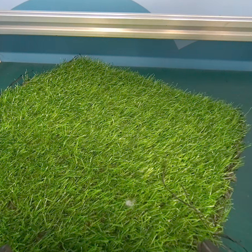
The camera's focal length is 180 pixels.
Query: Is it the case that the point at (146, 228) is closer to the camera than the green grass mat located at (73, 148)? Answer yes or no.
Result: Yes
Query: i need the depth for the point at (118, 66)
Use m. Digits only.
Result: 0.389
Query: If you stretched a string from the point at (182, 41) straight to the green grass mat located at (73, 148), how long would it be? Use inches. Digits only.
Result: 11.5
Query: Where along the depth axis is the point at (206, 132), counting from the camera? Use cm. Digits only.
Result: 25.1
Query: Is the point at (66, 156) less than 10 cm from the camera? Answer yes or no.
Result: No
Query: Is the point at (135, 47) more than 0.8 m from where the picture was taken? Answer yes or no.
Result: No
